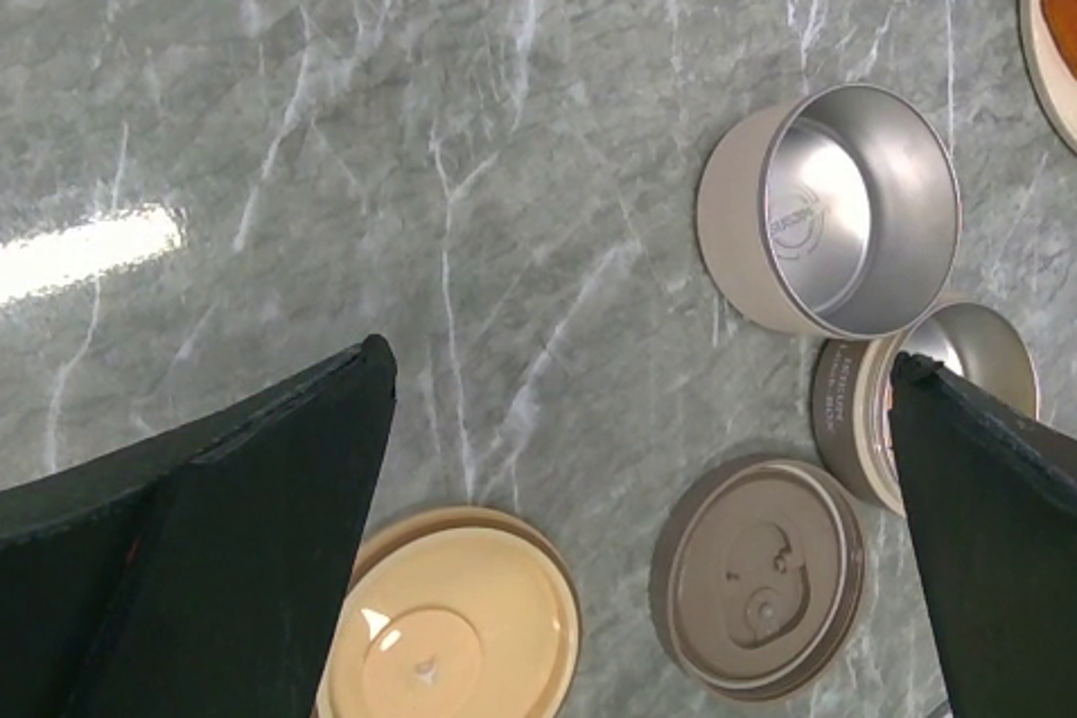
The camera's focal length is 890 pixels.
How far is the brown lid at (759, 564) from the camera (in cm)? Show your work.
Real size: about 11.5 cm
Opposite edges: (742, 698), (774, 458)
Apparent size = sqrt((774 - 742)^2 + (698 - 458)^2) = 242 px
Distance from the camera = focal length * real size / apparent size = 890 * 11.5 / 242 = 42.3 cm
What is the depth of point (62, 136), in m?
0.303
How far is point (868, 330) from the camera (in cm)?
40.7
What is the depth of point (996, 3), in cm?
53.2
